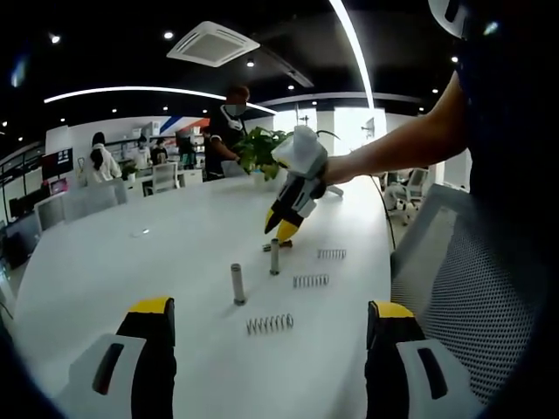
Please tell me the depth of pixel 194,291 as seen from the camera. 238mm
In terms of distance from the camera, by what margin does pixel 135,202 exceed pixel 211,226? 347mm
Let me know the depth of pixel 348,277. 271mm
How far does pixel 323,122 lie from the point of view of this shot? 4607mm
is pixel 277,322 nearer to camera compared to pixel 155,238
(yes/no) yes
